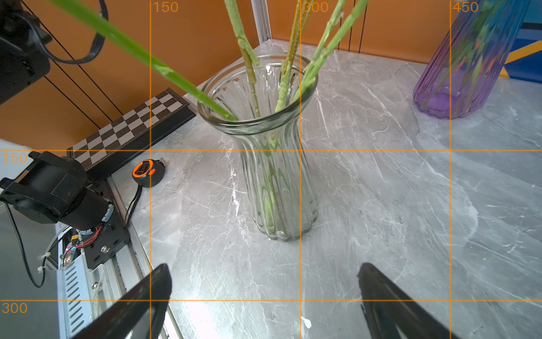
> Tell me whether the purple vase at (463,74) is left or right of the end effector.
Right.
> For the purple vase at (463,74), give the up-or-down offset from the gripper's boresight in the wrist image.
7.0 cm up.
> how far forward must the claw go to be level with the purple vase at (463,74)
27.8 cm.
